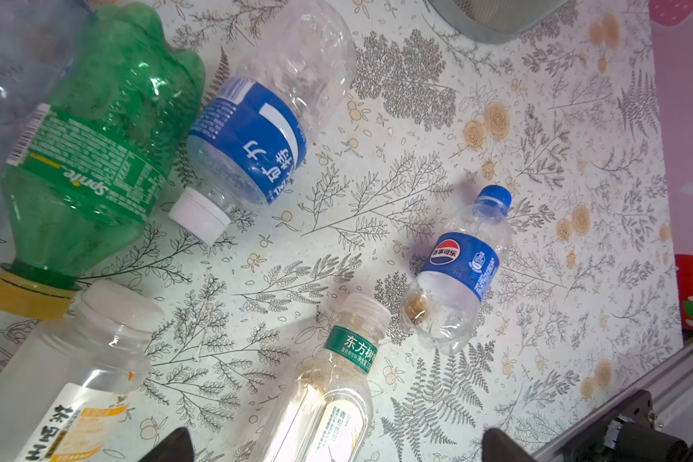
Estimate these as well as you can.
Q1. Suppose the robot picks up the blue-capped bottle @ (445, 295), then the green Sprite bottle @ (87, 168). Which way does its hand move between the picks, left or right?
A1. left

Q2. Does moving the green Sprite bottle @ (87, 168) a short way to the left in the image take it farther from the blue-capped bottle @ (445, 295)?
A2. yes

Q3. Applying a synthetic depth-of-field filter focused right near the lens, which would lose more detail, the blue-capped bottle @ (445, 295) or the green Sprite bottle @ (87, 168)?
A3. the blue-capped bottle

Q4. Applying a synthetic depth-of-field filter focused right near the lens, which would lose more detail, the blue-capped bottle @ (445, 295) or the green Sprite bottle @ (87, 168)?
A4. the blue-capped bottle

